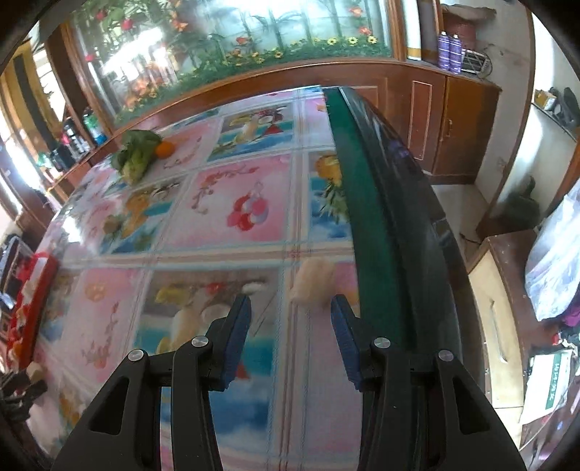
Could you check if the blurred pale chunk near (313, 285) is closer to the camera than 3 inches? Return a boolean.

False

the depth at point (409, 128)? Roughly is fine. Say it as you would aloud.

Thirty-eight inches.

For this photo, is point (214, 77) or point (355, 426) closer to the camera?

Point (355, 426).

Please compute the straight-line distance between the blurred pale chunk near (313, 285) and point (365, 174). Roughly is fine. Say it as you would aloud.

Five inches.

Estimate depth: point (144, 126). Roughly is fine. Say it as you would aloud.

Thirty-nine inches.

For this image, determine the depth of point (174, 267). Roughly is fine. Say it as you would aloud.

Seven inches.

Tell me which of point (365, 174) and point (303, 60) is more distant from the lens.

Point (303, 60).

